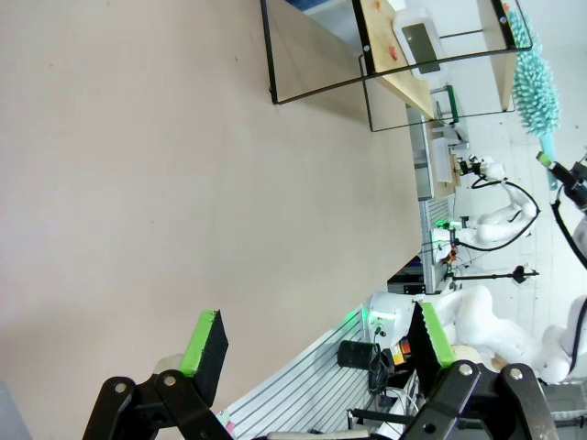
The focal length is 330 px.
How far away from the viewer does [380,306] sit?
3.369 feet

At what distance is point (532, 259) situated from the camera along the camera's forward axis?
2.761m

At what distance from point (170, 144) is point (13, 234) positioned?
18.0 centimetres

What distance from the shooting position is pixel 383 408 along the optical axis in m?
1.099

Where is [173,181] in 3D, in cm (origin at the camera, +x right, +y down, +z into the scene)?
(-12.1, -4.3, 32.0)

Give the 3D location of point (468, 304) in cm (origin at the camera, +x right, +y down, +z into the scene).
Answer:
(50.4, 23.1, 85.2)

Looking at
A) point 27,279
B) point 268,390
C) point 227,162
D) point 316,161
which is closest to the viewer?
point 27,279

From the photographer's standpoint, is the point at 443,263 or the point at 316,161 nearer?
the point at 316,161

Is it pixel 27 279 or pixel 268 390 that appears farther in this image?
pixel 268 390

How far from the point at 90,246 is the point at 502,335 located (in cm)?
104.1

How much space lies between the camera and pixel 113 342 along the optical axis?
0.821ft

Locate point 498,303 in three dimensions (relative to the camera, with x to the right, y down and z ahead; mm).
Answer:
(2207, 852, 3043)

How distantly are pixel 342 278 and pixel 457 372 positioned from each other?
53.2 cm

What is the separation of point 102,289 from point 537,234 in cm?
357.6

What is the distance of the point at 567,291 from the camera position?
254.2 cm

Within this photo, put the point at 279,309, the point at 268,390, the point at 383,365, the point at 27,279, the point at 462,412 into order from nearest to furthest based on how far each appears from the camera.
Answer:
the point at 462,412 < the point at 27,279 < the point at 279,309 < the point at 268,390 < the point at 383,365

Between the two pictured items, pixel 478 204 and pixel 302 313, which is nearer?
pixel 302 313

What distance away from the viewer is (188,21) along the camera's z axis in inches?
13.08

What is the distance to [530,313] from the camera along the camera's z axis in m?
2.830

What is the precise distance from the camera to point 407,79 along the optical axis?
514 millimetres

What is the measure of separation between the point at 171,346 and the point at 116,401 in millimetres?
239

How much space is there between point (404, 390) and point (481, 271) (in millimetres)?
2531

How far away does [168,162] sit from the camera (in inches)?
12.39
